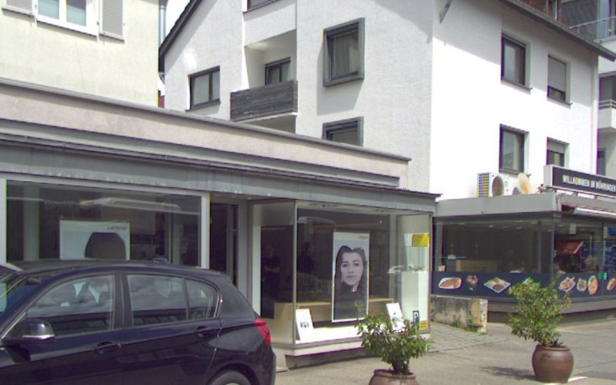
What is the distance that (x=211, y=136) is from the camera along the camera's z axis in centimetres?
900

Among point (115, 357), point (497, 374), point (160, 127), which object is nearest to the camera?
point (115, 357)

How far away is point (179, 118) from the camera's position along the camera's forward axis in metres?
8.57

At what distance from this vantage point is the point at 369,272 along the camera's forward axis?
1267cm

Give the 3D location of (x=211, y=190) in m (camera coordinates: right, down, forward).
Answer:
(-1.13, -0.03, 8.03)

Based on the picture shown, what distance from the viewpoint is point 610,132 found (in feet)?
108

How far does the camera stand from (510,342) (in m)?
12.9

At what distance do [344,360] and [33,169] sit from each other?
210 inches

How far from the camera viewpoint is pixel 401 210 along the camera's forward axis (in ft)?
40.1

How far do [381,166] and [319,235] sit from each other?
210cm

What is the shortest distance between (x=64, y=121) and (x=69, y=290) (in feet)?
8.56

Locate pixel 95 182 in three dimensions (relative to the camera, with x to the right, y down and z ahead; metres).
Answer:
(-2.13, -0.12, 6.76)

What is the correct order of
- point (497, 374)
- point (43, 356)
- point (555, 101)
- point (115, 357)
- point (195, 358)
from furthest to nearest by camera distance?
point (555, 101), point (497, 374), point (195, 358), point (115, 357), point (43, 356)

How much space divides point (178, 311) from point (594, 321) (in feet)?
52.3

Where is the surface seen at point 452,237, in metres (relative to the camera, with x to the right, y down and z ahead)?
(5.40, 1.72, 28.33)

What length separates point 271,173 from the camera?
873 centimetres

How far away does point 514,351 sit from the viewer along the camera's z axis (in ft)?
38.6

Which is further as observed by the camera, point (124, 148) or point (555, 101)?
point (555, 101)

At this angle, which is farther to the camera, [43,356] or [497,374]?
[497,374]

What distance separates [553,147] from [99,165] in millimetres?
21446

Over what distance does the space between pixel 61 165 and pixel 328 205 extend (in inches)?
215

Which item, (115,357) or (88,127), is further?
(88,127)

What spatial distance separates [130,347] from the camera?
439 cm
